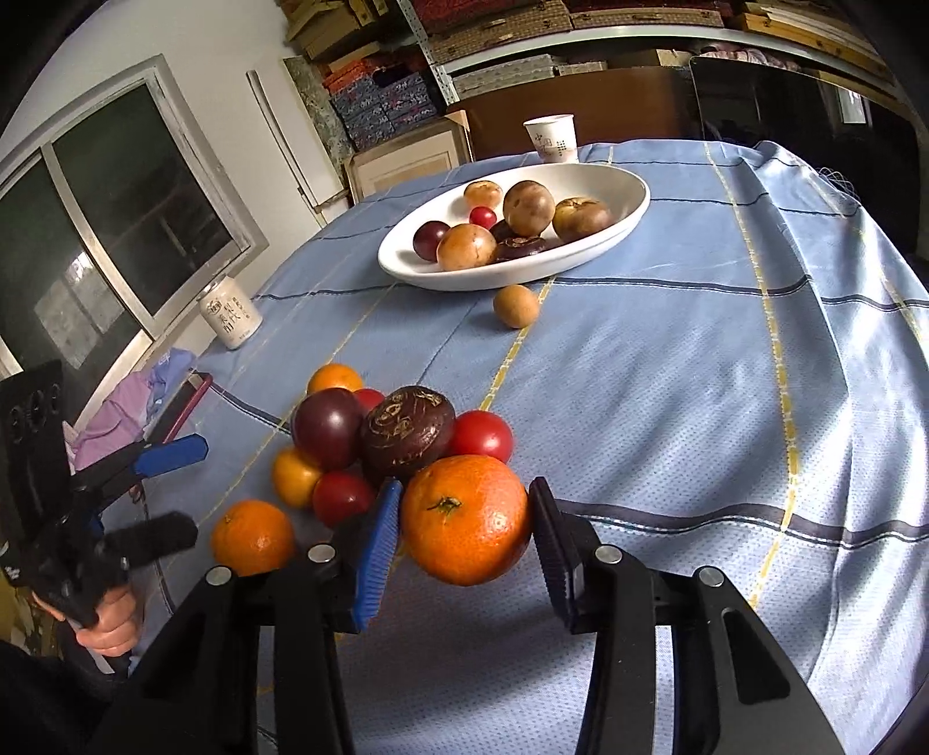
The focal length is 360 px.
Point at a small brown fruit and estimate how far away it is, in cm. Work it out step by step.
Position in the image: (514, 305)
Endpoints: (501, 290), (532, 322)
Apparent span = sqrt((532 - 501)^2 + (322 - 290)^2) = 45 px
Real span: about 2.7 cm
Distance from the camera = focal length * real span / apparent span = 360 * 2.7 / 45 = 21.6 cm
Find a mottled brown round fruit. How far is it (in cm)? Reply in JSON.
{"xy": [407, 431], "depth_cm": 13.7}
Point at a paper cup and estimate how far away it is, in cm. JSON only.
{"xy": [553, 135], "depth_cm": 38.1}
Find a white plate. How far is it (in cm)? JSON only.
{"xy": [617, 187], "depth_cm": 28.5}
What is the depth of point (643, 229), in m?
0.260
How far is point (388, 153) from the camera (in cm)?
126.5
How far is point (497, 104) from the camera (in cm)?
100.2
